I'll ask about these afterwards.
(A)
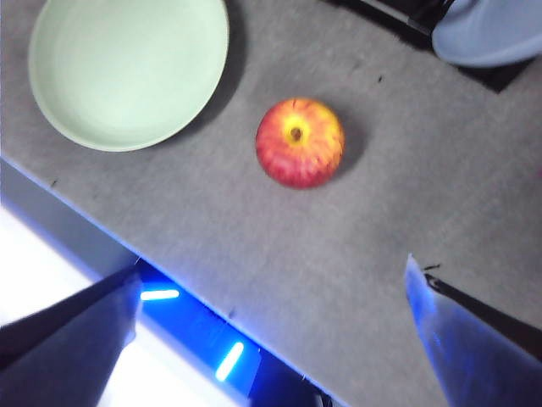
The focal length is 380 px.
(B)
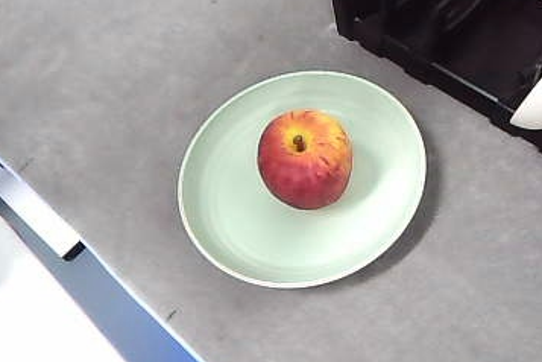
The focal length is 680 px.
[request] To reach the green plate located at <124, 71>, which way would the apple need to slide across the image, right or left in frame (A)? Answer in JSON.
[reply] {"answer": "left"}
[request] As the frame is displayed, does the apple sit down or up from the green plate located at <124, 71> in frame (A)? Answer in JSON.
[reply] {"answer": "down"}
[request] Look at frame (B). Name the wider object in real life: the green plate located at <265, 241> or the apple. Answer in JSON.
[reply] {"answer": "green plate"}
